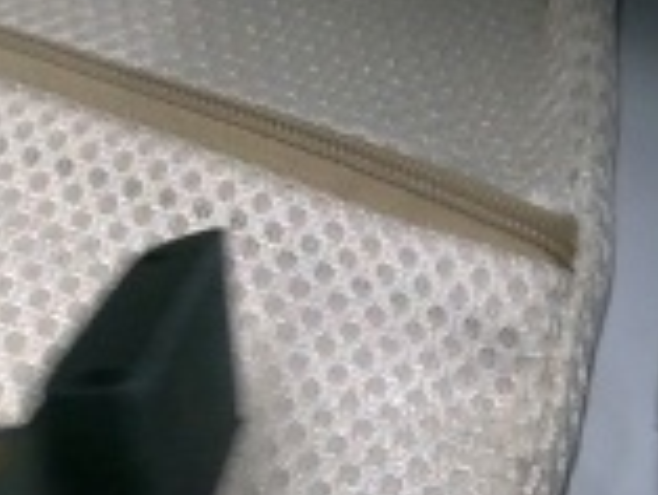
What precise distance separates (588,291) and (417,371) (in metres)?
0.027

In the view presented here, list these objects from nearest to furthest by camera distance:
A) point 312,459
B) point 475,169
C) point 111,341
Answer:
1. point 111,341
2. point 312,459
3. point 475,169

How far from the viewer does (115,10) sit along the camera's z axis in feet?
0.502

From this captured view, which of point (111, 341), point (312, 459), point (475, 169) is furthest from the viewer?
point (475, 169)

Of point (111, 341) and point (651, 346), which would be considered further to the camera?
point (651, 346)

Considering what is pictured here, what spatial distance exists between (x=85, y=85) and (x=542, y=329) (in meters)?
0.076

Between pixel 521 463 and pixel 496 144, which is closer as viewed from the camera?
pixel 521 463

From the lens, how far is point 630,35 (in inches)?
6.23

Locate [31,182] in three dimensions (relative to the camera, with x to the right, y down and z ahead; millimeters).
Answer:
(-41, -9, 130)

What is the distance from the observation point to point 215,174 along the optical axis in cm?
13.0

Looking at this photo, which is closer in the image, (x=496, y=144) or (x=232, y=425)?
(x=232, y=425)

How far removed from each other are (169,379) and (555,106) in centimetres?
8.6

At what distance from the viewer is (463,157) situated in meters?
0.134

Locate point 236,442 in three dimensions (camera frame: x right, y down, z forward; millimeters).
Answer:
(-11, 24, 109)

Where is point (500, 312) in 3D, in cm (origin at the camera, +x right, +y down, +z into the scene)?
(2.3, 0.9, 11.9)

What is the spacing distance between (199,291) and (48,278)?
3.9 centimetres

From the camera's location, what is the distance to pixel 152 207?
0.418 ft

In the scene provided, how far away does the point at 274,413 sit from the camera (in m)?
0.112

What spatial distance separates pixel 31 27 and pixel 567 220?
0.291 ft

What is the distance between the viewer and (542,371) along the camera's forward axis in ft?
0.378

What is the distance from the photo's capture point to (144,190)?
12.9 cm

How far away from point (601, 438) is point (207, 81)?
7.9 centimetres

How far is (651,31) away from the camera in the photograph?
0.523 feet
